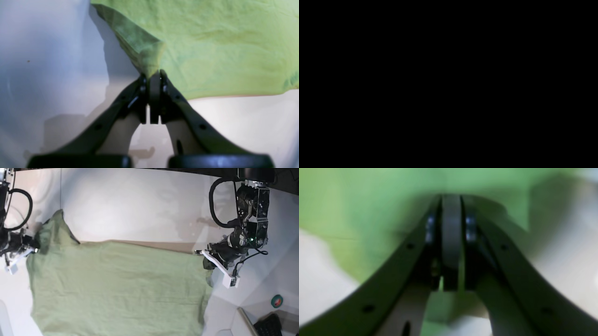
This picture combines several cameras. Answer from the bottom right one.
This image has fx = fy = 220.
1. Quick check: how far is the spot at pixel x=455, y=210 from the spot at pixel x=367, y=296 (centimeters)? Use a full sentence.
The distance of the spot at pixel x=455, y=210 from the spot at pixel x=367, y=296 is about 5.0 centimeters.
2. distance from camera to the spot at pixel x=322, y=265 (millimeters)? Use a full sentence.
In camera coordinates, the spot at pixel x=322, y=265 has a depth of 206 millimeters.
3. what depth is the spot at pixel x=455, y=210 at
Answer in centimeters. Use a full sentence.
From the lens, the spot at pixel x=455, y=210 is about 9.5 centimeters away.
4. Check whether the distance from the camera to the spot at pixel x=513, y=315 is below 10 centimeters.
yes
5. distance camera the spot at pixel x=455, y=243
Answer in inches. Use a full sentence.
The distance from the camera to the spot at pixel x=455, y=243 is 3.6 inches.
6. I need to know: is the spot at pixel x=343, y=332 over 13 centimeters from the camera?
no
